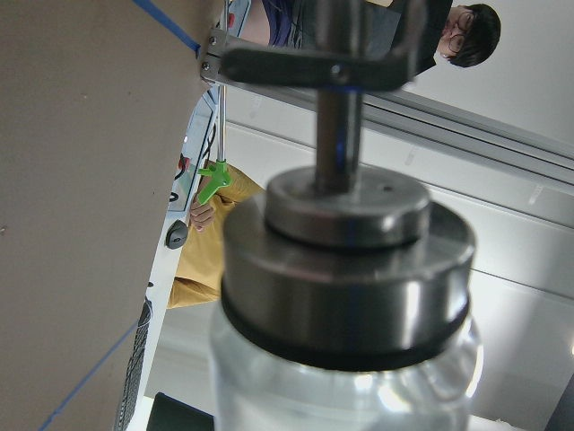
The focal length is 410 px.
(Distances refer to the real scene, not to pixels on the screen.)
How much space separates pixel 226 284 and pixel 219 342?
0.04 meters

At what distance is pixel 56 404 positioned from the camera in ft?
1.36

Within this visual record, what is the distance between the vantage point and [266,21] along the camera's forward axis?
133.2 cm

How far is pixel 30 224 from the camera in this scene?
0.904ft

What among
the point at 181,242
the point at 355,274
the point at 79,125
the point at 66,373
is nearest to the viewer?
the point at 355,274

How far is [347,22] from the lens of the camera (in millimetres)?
195

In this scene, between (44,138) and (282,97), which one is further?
(282,97)

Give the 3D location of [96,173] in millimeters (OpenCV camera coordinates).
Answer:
(-161, -34, 349)

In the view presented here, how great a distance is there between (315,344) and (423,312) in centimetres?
7.2

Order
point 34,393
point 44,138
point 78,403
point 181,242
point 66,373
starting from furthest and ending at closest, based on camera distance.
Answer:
point 181,242 → point 78,403 → point 66,373 → point 34,393 → point 44,138

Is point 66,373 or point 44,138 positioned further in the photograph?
point 66,373

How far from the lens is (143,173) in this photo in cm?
46.4

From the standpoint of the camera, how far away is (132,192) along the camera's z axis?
0.44 metres

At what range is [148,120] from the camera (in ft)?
1.41

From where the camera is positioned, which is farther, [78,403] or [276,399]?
[78,403]

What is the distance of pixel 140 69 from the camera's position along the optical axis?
1.219ft

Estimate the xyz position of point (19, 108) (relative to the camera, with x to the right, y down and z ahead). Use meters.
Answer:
(-0.150, -0.059, 0.231)

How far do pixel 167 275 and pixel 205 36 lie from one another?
848 millimetres

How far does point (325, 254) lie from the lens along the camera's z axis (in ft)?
0.75

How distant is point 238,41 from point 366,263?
40.7cm

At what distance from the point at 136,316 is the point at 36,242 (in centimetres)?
36.1

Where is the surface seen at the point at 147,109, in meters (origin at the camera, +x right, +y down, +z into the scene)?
(-0.141, -0.105, 0.417)

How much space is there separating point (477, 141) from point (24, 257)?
20.39 inches
